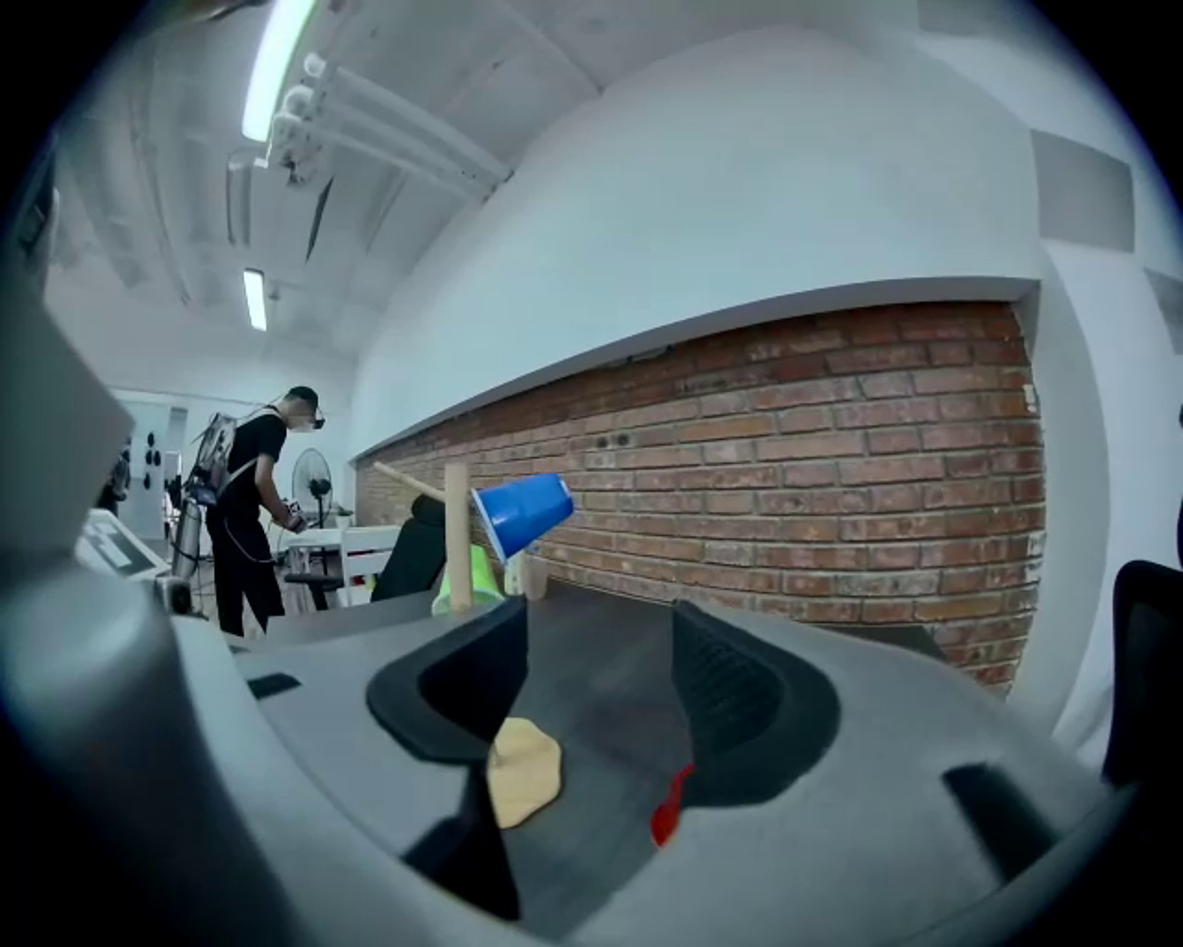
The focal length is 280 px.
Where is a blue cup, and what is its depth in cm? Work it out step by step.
Pixel: (520, 511)
Endpoints: (487, 527), (569, 493)
Size in the image = sqrt((569 - 487)^2 + (527 - 493)^2) = 89 px
Real size: about 7.7 cm
Distance from the camera = focal length * real size / size in the image = 280 * 7.7 / 89 = 24.2 cm
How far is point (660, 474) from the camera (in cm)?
71.3
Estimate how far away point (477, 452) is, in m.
1.25
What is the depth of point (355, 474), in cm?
344.0
